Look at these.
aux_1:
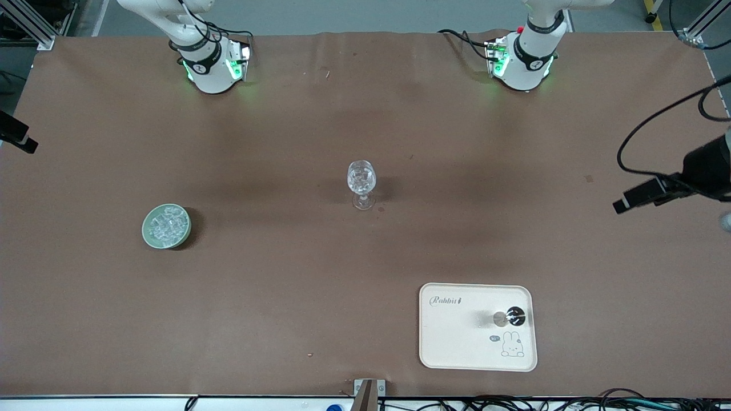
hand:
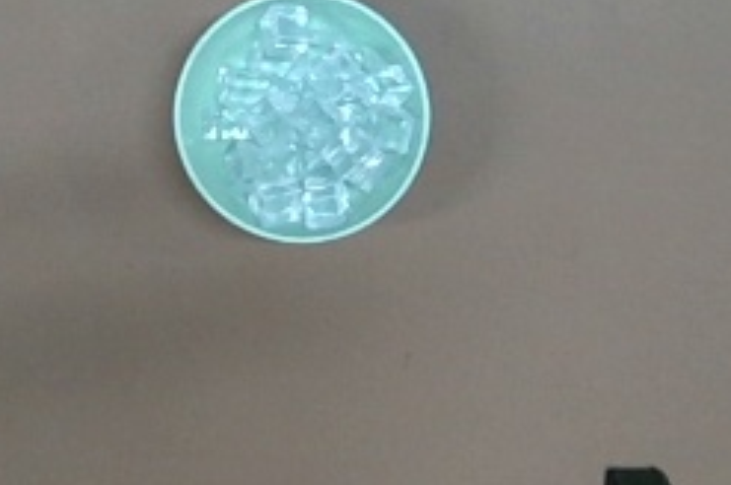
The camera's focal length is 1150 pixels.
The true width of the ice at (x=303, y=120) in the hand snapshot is 10.7 centimetres.
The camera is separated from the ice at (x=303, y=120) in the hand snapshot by 61.9 centimetres.
